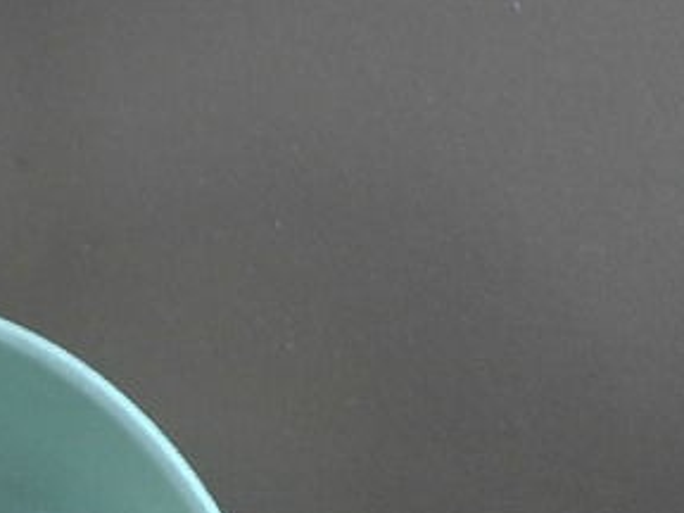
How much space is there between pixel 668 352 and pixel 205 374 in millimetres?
84

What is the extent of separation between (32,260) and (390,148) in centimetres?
7.5

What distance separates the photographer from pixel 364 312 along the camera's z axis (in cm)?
21.3

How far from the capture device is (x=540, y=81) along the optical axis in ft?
0.71

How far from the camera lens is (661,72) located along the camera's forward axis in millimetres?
217

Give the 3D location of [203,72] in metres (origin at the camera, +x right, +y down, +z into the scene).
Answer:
(-0.028, -0.038, 0.222)

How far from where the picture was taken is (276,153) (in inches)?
8.58

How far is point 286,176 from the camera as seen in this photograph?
21.7 cm

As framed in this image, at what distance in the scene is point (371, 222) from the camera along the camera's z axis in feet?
0.71

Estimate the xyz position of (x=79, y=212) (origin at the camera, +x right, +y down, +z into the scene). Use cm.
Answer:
(-5.3, -0.9, 21.8)

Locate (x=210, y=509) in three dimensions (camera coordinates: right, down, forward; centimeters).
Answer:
(-2.0, 3.9, 17.2)

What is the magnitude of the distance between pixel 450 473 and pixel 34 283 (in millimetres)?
87

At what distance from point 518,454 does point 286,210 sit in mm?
61

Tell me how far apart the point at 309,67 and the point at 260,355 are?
0.06 metres

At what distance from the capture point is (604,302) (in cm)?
21.1

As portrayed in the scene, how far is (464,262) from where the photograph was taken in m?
0.21

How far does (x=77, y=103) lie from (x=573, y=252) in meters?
0.10

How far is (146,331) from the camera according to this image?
21.4 centimetres
